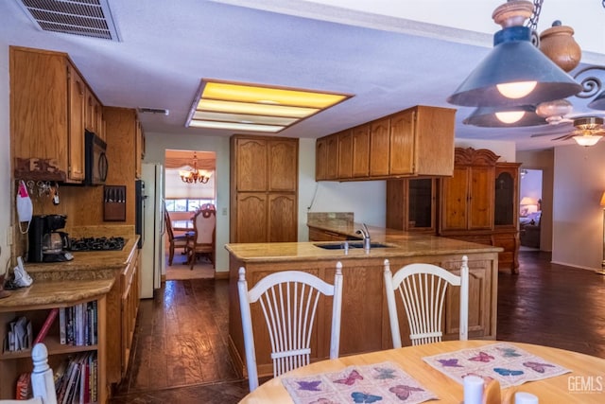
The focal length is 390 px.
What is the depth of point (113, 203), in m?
3.73
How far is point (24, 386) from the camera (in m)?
2.14
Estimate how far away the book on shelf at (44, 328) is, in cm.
213.4
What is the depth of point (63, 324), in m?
2.18
